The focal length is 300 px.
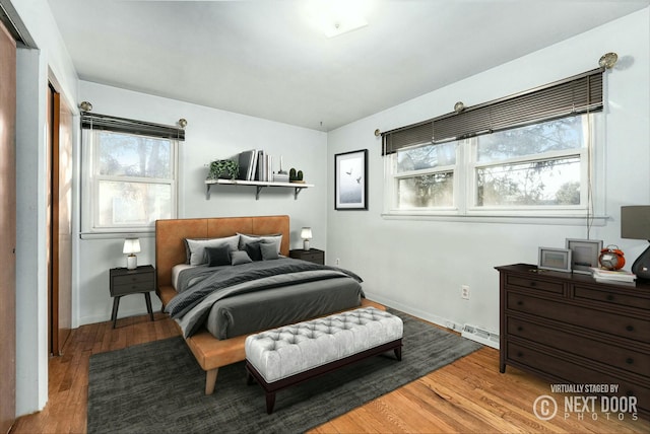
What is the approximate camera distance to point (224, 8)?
2078 mm

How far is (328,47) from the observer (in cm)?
254

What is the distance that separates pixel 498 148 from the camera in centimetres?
301

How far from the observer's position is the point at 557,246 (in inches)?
99.9

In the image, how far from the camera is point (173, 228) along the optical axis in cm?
374

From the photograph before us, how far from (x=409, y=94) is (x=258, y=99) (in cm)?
186

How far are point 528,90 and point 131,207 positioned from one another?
4.33 m

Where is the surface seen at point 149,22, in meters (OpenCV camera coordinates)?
(-1.30, -1.44, 2.26)

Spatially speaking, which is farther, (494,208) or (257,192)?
(257,192)

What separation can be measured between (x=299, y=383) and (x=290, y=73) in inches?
109

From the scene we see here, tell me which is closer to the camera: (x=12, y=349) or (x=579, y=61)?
(x=12, y=349)

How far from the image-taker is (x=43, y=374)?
194cm

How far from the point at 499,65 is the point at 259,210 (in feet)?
11.2

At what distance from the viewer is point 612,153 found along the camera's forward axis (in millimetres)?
2258

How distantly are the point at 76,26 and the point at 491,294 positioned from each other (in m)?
4.20

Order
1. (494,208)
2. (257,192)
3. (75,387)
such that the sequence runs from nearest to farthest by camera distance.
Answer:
(75,387), (494,208), (257,192)

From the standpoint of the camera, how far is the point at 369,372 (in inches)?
94.7

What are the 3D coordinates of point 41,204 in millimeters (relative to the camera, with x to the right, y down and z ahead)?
(-1789, -80, 1915)

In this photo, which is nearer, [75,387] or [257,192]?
[75,387]

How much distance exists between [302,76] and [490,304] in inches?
116

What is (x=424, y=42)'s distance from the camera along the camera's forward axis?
2.47 metres

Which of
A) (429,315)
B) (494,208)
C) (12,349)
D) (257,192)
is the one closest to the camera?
(12,349)

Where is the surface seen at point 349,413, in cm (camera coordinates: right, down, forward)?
(16, 125, 193)
